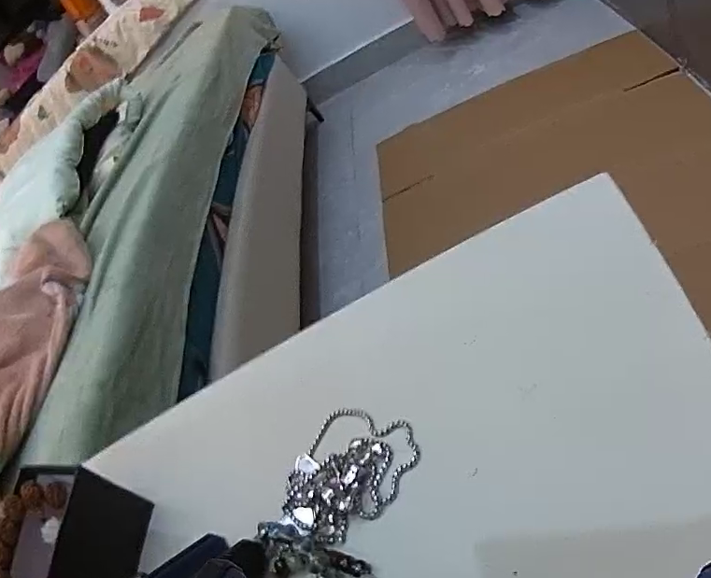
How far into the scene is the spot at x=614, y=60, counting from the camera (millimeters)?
1097 mm.

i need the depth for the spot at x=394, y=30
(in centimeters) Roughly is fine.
161 cm.

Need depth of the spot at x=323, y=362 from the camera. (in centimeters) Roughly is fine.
31 cm.

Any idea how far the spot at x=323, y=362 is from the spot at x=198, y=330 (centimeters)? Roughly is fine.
44 cm.

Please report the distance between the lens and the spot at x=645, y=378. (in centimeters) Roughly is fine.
19 cm.

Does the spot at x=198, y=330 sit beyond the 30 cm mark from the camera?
Yep.

